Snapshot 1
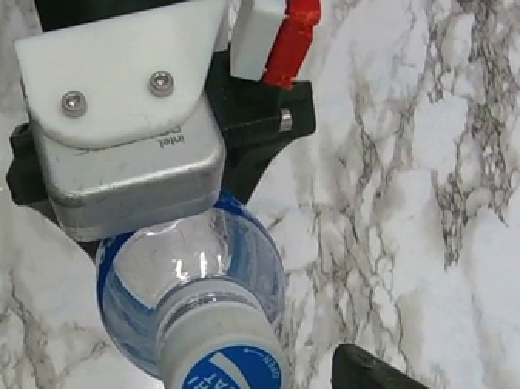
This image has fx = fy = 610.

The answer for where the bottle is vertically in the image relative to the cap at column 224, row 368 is up.
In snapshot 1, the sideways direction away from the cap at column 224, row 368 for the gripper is left.
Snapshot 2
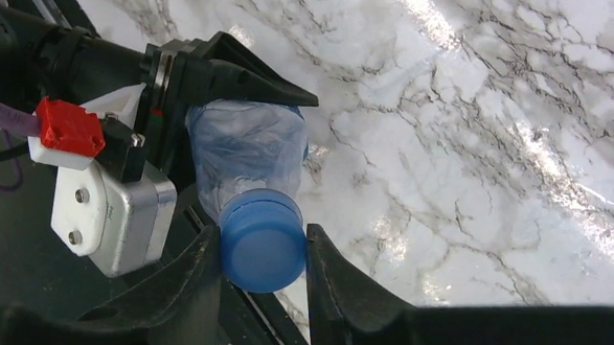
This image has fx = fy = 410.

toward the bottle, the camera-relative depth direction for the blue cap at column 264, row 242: farther
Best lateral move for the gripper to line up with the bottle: left.
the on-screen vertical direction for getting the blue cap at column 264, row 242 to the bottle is up
